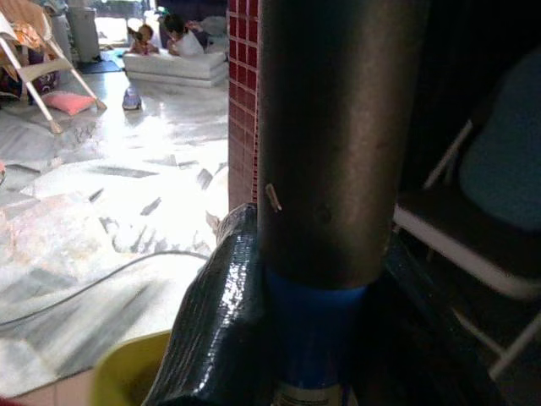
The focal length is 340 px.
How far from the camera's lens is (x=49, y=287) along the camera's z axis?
1.132 m

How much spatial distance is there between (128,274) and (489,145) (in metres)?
1.173

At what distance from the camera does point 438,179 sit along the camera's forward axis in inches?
40.12

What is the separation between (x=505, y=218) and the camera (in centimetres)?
84.9

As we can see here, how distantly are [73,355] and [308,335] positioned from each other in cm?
111.4

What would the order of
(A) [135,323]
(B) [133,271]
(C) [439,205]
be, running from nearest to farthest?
(C) [439,205] < (A) [135,323] < (B) [133,271]

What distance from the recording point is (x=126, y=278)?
1.182 metres

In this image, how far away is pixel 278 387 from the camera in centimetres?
6.9

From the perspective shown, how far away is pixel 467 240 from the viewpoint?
77.8cm

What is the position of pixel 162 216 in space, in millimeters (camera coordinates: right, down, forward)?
(-460, 80, 1481)

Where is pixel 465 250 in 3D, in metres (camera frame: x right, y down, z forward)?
(0.433, 0.116, 0.761)

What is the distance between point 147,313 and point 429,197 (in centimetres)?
89.5

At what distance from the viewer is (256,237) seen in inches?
2.66

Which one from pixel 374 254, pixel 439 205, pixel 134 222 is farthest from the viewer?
pixel 134 222

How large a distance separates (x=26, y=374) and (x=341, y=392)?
1.130 metres

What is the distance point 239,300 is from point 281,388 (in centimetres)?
2.6

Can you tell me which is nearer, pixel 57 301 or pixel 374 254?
pixel 374 254

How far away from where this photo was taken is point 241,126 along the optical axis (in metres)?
0.887

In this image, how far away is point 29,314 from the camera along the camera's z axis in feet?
3.429

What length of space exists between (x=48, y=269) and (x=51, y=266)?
16 mm

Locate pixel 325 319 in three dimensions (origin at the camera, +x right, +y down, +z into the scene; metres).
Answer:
(0.010, 0.021, 0.061)

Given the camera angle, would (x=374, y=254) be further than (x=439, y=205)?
No
